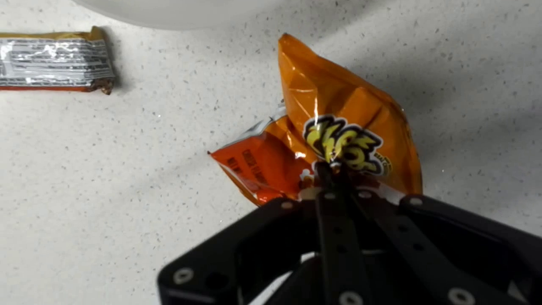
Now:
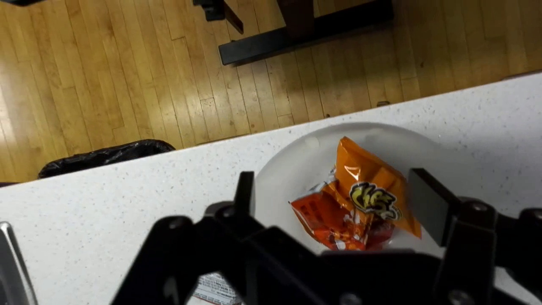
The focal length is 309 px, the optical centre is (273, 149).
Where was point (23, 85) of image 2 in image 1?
out of view
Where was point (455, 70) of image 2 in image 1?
out of view
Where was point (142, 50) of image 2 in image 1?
out of view
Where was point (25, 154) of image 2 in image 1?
out of view
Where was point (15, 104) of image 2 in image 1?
out of view
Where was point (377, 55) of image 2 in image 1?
out of view
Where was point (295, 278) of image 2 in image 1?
on the gripper
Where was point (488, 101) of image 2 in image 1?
out of view
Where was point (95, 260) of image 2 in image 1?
out of view
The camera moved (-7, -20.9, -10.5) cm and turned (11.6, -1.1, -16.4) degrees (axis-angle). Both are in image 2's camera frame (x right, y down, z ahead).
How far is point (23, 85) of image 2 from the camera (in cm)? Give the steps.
Match in image 1: out of view, so can't triangulate
Estimated depth ≈ 136.2 cm
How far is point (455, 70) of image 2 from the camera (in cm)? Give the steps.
Match in image 1: out of view, so can't triangulate
Estimated depth ≈ 108.2 cm
